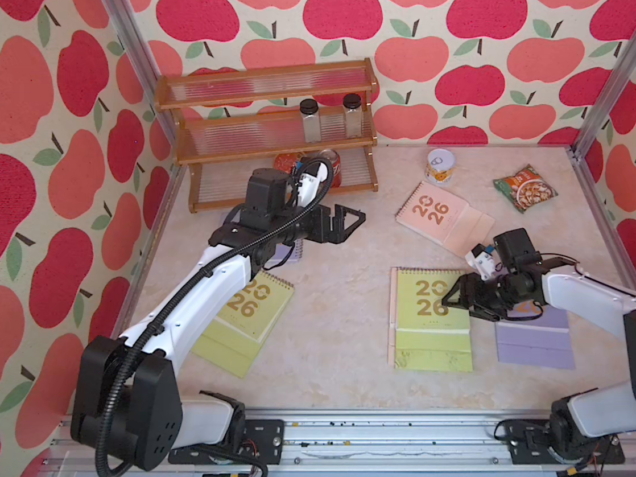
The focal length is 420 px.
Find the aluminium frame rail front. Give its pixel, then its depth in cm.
(329, 445), 76.5 cm
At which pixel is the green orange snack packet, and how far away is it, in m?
(525, 189), 1.093 m
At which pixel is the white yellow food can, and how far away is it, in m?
(440, 162), 1.113 m
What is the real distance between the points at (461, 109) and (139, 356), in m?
0.991
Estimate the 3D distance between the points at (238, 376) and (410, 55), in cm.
82.7
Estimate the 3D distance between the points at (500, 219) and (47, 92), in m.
1.017
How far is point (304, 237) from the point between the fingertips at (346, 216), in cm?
11.9
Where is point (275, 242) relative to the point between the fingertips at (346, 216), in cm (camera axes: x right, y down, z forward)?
-10.6, 2.9, -17.0
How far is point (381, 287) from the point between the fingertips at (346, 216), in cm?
23.6
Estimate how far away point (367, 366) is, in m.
0.844
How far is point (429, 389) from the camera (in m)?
0.814
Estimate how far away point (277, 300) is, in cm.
91.8
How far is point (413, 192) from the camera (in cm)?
111.6
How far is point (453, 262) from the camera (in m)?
0.990
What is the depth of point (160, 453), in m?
0.439
